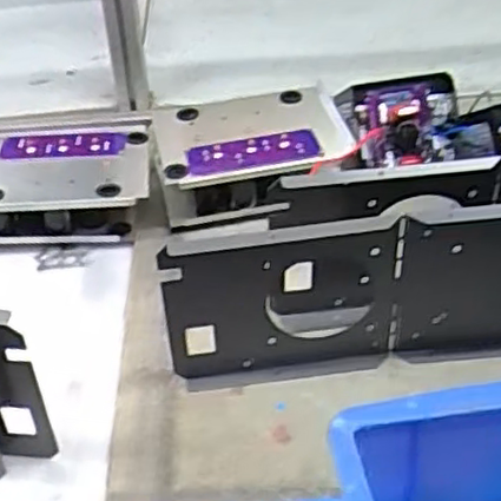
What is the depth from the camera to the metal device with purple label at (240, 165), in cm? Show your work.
Edges: (157, 171), (355, 141)
Real span parallel to the image plane: about 22.1 cm
Apparent span = sqrt((355 - 157)^2 + (171 - 141)^2) = 200 px
Focal length: about 800 px
Depth = focal length * real span / apparent span = 800 * 22.1 / 200 = 88.4 cm
